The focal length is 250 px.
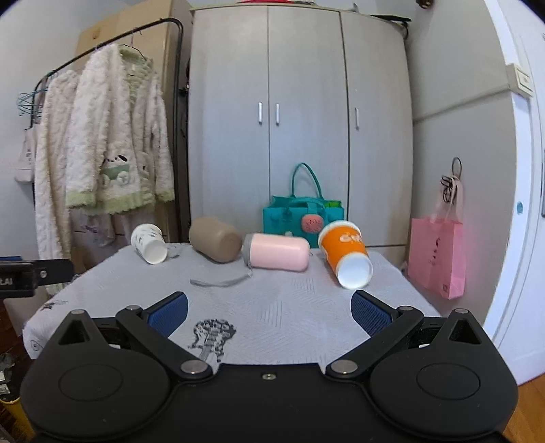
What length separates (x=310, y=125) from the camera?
3.297 feet

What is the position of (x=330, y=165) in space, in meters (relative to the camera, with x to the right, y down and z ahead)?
(0.266, -0.307, 1.053)

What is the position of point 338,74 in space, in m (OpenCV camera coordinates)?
(0.311, -0.727, 0.941)

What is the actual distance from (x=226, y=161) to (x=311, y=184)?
0.38 metres

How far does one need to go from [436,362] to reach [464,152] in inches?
38.76

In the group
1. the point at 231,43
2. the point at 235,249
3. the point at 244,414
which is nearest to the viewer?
the point at 244,414

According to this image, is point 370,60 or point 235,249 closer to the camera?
point 235,249

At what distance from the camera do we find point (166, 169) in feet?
3.21

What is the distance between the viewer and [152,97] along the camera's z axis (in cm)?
85.3

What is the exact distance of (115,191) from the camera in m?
0.73

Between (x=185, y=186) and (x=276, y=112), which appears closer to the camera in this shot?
(x=276, y=112)

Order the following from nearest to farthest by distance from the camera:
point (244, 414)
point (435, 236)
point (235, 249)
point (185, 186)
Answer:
point (244, 414)
point (235, 249)
point (435, 236)
point (185, 186)

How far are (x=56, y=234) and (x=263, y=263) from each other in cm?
84.3

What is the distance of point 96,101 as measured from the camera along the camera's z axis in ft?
1.88

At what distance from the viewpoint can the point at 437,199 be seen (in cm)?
83.0

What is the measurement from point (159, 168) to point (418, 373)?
109.1 centimetres

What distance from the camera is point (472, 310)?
620 mm

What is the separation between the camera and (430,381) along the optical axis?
0.137ft

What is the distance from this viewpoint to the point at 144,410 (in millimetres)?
39

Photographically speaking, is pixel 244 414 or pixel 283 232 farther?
pixel 283 232

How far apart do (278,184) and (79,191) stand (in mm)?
775

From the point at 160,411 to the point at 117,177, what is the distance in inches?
34.14

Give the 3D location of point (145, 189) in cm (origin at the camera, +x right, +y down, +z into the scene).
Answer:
(-44.2, -16.7, 81.8)
